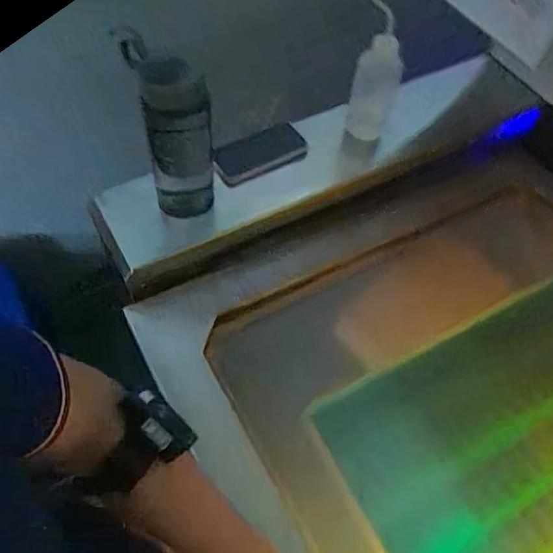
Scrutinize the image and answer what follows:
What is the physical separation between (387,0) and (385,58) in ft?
0.420

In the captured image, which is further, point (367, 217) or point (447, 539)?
point (367, 217)

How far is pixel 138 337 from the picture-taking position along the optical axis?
726 mm

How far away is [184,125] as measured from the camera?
0.691m

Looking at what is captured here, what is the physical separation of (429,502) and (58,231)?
0.710 metres

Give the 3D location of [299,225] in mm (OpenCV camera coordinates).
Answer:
(38, -85, 853)

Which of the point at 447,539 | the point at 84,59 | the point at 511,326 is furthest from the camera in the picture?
the point at 511,326

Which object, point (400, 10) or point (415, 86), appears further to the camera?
point (415, 86)

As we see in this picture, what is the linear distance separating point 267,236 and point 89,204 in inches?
11.19

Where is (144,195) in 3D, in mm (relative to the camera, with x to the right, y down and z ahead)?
(-204, -126, 792)

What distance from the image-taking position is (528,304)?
86.5 cm

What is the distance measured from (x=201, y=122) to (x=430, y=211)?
472 mm

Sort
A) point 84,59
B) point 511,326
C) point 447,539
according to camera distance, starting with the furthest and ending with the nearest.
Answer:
point 511,326 > point 447,539 > point 84,59

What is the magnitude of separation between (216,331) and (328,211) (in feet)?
0.907

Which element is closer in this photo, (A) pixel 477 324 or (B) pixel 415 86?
(A) pixel 477 324

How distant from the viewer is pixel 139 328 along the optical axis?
733 mm

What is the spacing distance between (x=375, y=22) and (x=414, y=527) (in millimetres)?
740

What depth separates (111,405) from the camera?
18.39 inches

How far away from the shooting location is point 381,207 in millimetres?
911

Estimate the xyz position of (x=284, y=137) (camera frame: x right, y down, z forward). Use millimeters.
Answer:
(13, -223, 828)

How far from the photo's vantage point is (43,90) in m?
0.719

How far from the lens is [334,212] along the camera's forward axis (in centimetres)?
88.3

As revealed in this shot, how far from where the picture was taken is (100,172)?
0.794 metres
